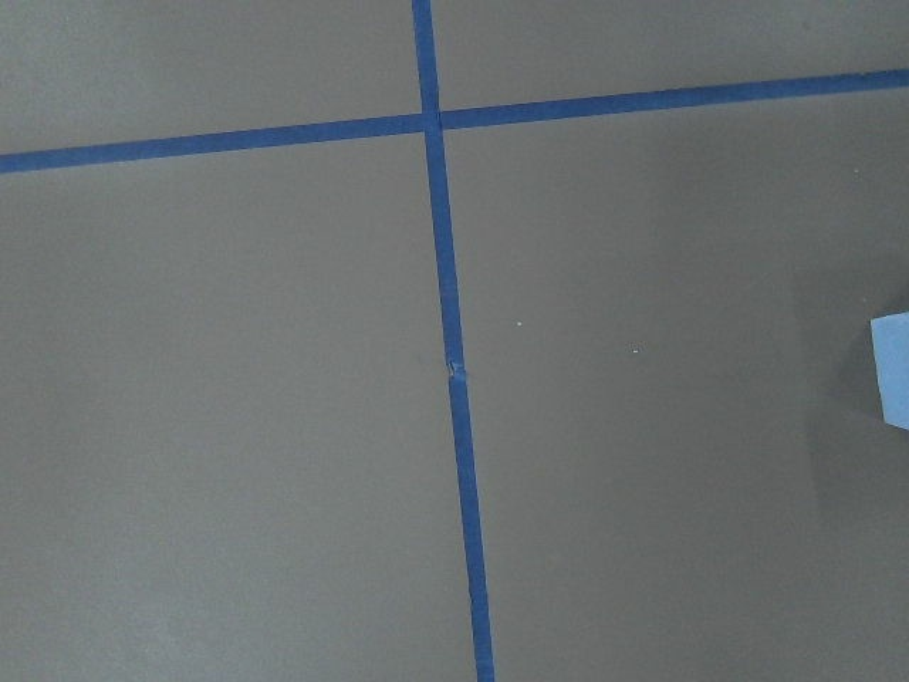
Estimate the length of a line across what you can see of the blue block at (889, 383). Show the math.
True span ≈ 6.0 cm
Endpoints: (889, 316), (889, 424)
Apparent span = 424 − 316 = 108 px
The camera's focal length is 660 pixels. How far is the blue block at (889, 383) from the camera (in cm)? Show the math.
Depth = focal length × true span / apparent span = 660 × 6.0 / 108 = 36.7 cm
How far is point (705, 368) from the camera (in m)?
0.366
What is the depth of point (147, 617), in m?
0.372
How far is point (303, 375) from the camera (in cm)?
36.6
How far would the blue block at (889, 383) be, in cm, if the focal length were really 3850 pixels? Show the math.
Depth = focal length × true span / apparent span = 3850 × 6.0 / 108 = 213.9 cm
